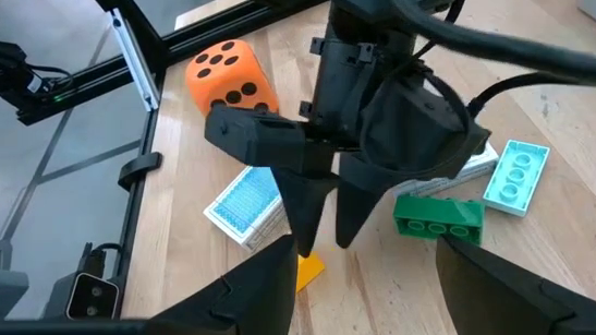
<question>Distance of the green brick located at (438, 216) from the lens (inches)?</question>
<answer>Roughly 10.1in.</answer>
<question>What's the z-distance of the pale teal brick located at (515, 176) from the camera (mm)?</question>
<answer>Roughly 281mm.</answer>
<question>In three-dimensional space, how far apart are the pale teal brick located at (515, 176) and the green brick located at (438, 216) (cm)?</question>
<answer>Roughly 7.9cm.</answer>
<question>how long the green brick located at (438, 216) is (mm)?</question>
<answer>Roughly 62mm.</answer>
